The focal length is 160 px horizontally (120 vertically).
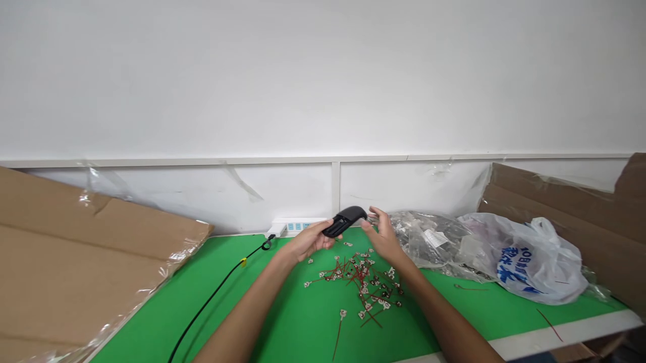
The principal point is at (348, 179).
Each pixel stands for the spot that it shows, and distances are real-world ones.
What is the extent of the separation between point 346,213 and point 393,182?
0.253 metres

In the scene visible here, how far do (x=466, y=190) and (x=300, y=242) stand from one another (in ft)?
2.207

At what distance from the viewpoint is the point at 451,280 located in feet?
1.265

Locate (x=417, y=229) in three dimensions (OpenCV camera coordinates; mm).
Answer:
(210, 200, 484)

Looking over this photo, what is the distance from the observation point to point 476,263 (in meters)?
0.423

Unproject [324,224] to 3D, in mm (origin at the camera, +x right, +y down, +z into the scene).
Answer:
(-56, 137, 373)

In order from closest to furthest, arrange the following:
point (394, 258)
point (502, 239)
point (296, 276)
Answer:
point (394, 258) → point (296, 276) → point (502, 239)

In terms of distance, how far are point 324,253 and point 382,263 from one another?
16.4cm

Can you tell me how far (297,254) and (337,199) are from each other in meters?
0.255

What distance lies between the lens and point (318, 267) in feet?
1.356

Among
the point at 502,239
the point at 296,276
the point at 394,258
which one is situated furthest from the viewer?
the point at 502,239

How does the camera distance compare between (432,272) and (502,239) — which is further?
(502,239)

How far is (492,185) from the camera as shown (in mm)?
621

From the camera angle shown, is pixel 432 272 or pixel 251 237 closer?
pixel 432 272

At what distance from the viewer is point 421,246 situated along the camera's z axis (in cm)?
44.0

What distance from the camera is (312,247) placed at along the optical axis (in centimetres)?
37.2

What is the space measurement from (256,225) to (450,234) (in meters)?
0.644

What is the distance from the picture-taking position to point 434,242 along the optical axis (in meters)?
0.449

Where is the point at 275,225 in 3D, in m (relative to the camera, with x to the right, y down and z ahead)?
(-0.236, 0.193, 0.516)

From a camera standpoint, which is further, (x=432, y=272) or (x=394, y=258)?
(x=432, y=272)

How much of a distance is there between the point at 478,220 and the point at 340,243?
0.497 m

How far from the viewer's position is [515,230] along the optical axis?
424 mm

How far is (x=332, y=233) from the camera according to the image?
0.363m
